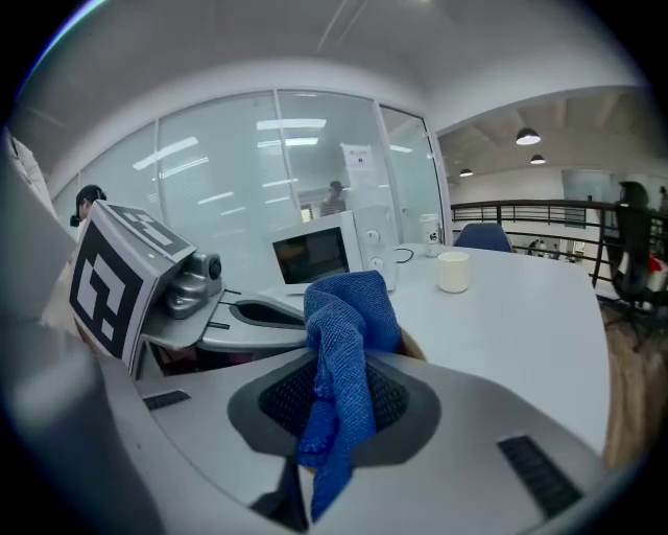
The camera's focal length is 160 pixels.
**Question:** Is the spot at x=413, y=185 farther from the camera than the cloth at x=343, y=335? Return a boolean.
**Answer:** True

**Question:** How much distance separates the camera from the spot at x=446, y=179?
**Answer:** ~174.9 cm.

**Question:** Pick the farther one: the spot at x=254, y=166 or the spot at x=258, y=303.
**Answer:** The spot at x=254, y=166.

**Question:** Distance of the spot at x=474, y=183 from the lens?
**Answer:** ~306.2 cm.

